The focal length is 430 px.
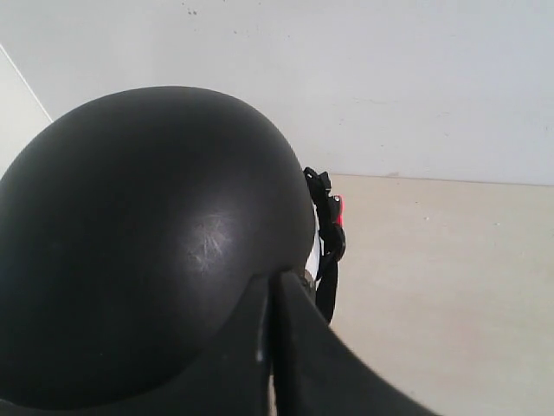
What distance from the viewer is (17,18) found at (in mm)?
852

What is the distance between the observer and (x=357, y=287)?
0.603 metres

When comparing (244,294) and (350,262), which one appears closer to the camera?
(244,294)

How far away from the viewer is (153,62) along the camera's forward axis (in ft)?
2.594

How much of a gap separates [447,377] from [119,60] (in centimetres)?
75.0

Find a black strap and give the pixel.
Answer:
(330,250)

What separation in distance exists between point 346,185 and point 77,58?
594mm

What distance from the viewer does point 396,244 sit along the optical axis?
644mm

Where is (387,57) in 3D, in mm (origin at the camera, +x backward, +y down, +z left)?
(-604, -188, -157)

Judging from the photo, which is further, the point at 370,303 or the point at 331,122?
the point at 331,122

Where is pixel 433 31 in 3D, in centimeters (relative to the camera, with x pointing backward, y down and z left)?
(-55.5, -20.6, -20.3)

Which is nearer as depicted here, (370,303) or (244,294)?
(244,294)

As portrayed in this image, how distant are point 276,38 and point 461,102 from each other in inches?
11.29

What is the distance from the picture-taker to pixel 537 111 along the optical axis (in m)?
0.575

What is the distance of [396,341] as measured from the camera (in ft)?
1.726

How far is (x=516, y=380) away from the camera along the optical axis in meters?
0.458

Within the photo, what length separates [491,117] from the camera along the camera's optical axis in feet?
1.992

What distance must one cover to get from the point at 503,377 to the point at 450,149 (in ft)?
1.109
